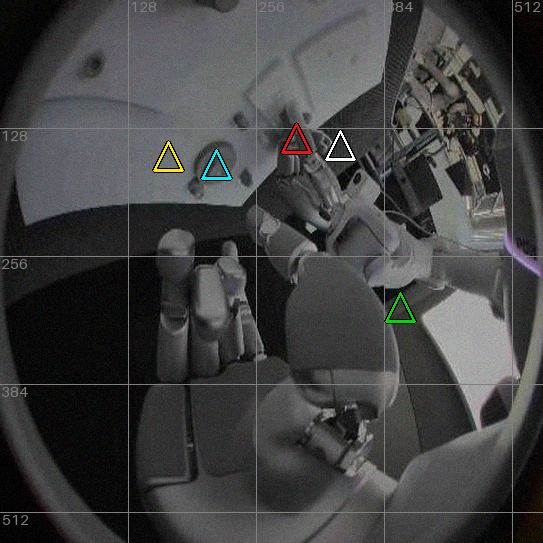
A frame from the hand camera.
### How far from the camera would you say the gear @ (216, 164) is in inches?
Its depth is about 6.8 in.

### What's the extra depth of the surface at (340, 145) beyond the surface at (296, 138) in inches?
6.9 in, approximately.

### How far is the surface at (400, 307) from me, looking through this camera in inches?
Roughly 74.7 in from the viewpoint.

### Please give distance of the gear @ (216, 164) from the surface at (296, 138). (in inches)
Close to 4.2 in.

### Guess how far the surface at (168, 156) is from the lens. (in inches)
Roughly 5.3 in.

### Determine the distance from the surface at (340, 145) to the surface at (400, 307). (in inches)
Roughly 102.8 in.

